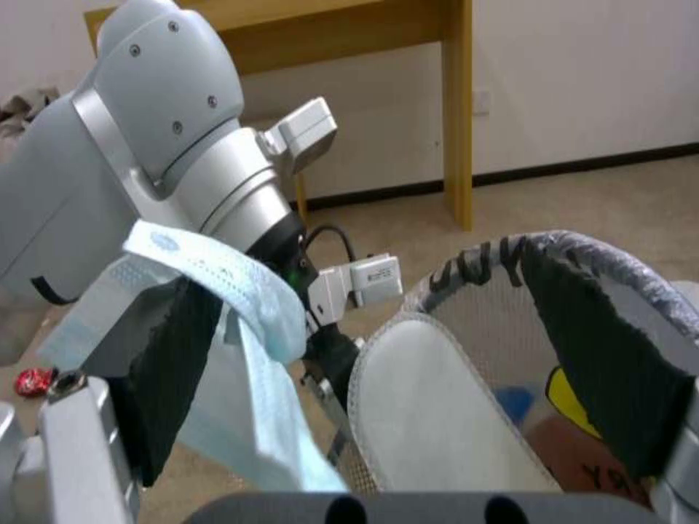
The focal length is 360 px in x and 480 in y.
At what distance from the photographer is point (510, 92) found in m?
1.789

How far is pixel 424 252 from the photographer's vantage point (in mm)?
1391

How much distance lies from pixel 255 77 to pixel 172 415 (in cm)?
189.5

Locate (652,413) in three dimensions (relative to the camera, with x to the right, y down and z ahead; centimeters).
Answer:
(6.6, 2.4, 7.6)

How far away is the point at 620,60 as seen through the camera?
68.34 inches

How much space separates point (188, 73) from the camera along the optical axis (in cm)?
23.6

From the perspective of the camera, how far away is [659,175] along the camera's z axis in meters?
1.669

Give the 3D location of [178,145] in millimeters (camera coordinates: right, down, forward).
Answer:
(-115, -59, 238)

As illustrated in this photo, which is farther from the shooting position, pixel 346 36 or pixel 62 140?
pixel 346 36

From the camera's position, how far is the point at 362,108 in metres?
1.820

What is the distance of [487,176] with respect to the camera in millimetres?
1907

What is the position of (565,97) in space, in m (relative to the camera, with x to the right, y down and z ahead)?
(1.096, -0.630, 1.789)

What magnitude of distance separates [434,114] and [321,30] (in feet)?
2.094

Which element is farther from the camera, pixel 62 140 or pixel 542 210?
pixel 542 210

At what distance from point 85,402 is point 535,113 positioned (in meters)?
2.101

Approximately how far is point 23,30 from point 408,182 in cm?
193.6

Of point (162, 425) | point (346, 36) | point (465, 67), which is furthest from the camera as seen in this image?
point (346, 36)

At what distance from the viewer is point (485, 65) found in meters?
1.761

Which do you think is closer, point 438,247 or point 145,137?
point 145,137

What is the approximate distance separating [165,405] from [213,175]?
175mm

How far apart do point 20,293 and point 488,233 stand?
56.15 inches

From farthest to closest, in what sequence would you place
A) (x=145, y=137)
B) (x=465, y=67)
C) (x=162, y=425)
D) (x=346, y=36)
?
(x=346, y=36) → (x=465, y=67) → (x=145, y=137) → (x=162, y=425)

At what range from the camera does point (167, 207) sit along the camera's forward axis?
0.798 feet
